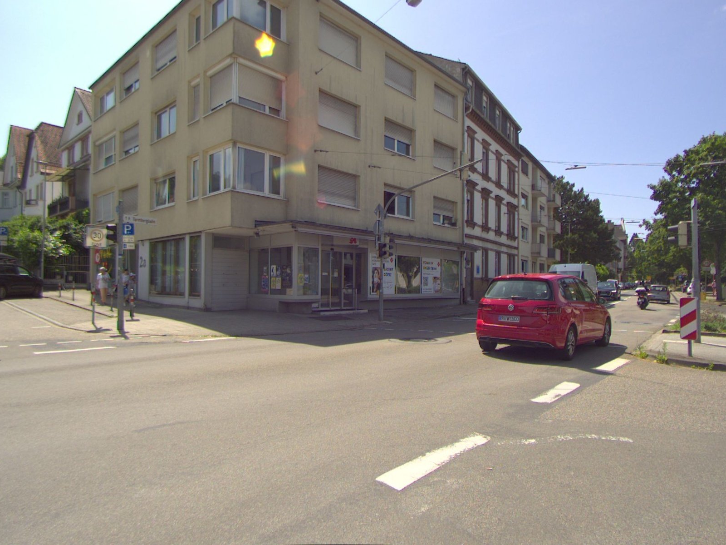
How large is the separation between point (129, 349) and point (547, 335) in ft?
25.7

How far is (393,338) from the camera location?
10.7 meters

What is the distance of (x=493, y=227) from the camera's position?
3224cm

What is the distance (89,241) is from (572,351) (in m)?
13.5

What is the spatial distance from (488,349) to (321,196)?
11.2 m

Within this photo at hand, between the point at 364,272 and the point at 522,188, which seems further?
the point at 522,188

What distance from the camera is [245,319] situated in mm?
14417

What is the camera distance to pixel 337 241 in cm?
1798

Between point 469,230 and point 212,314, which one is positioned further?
point 469,230

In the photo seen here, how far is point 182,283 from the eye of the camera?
59.1 ft

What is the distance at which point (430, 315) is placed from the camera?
1883 cm

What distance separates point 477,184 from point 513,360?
2307 cm

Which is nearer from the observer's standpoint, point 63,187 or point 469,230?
point 469,230

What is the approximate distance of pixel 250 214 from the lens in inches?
639

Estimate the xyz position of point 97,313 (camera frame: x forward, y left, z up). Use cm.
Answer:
(1591, 972, -145)

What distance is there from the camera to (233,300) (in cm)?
1806

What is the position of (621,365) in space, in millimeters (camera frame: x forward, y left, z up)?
(7623, -4282, -1488)

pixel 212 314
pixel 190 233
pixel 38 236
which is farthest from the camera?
pixel 38 236

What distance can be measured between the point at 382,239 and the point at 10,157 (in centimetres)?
5723

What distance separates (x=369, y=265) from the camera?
65.0 feet

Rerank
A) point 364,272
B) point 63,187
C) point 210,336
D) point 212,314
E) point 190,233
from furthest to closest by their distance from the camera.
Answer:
point 63,187 → point 364,272 → point 190,233 → point 212,314 → point 210,336

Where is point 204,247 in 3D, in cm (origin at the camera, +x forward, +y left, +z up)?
(1707, 614, 93)

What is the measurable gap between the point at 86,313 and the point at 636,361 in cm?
1647
